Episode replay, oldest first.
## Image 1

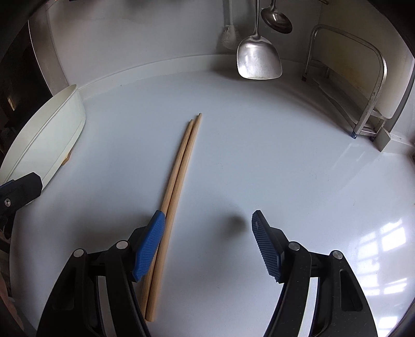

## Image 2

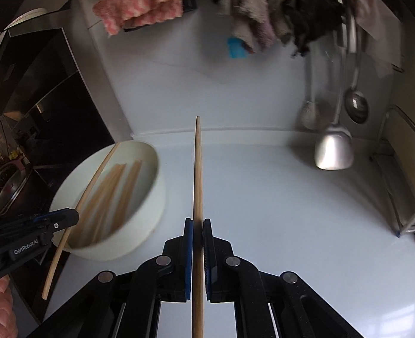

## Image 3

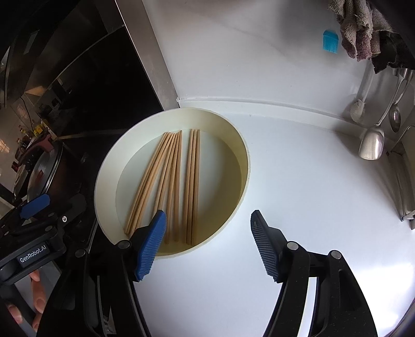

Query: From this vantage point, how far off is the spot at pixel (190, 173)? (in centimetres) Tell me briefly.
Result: Somewhere near 28.8 cm.
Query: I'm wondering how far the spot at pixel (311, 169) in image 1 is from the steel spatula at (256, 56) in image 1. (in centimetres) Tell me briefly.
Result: Looks like 23.1 cm.
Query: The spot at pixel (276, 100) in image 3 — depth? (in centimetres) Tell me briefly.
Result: Depth: 32.8 cm.
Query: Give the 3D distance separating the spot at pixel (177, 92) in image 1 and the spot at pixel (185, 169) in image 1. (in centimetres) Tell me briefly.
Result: Best guess: 17.7 cm.
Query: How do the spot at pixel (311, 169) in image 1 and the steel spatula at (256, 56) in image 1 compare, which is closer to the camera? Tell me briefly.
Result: The spot at pixel (311, 169) in image 1, I think.
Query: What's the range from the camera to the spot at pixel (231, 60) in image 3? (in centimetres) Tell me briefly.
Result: Roughly 27.2 cm from the viewpoint.
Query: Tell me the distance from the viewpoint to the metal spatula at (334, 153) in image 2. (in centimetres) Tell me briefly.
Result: Depth: 29.8 cm.
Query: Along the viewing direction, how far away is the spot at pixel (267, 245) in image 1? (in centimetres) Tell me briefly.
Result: 8.2 cm or so.
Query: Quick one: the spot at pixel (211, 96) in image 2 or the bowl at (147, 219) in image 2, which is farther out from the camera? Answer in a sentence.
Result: The spot at pixel (211, 96) in image 2 is farther.
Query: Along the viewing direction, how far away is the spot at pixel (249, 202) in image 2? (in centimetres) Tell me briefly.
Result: 31.6 cm.
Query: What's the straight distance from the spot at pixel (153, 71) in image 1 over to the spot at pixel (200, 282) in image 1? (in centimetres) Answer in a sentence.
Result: That's roughly 41.9 cm.
